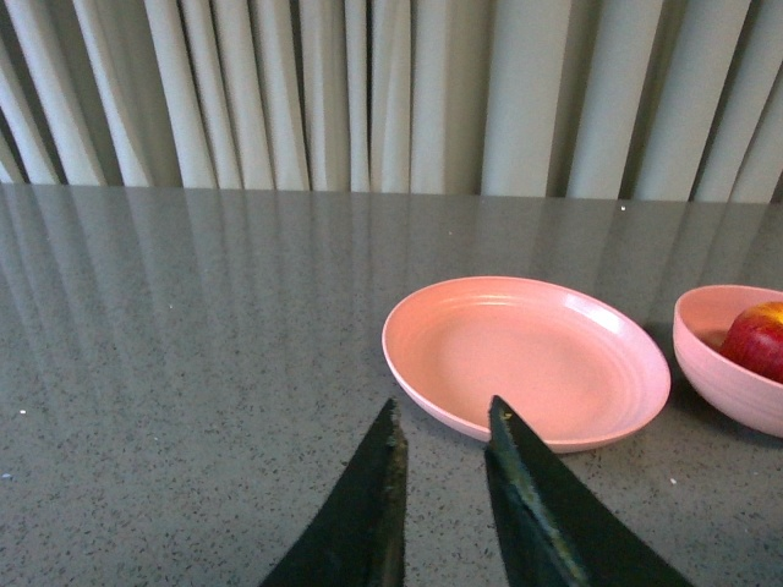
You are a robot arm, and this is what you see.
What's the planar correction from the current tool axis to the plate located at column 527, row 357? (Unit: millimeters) Right: 94 mm, then down: 150 mm
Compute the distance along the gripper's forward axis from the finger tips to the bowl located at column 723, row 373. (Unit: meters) 0.14 m
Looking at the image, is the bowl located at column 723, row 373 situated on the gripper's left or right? Right
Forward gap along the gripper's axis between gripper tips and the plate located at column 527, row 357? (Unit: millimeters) 217 mm
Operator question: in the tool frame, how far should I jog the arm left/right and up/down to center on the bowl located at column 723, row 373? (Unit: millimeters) Right: 185 mm, then down: 108 mm
